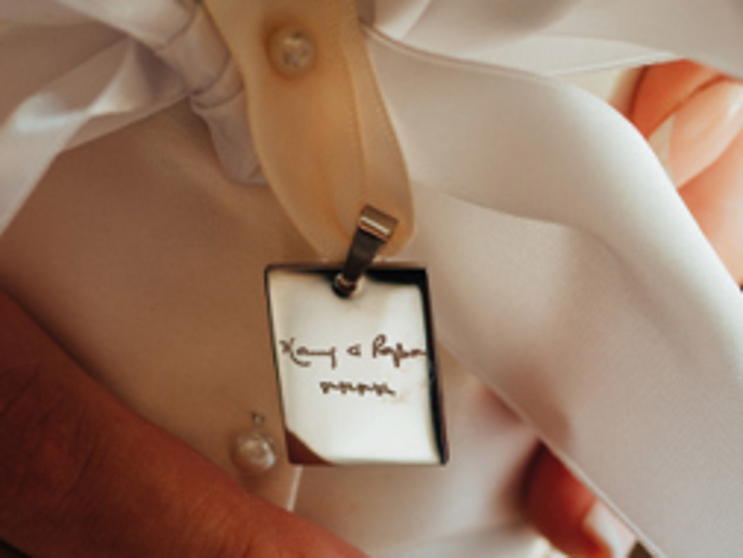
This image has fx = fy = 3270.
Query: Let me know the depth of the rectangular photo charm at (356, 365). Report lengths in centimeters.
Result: 36.4 centimeters
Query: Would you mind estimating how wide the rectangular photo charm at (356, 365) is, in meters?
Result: 0.018 meters
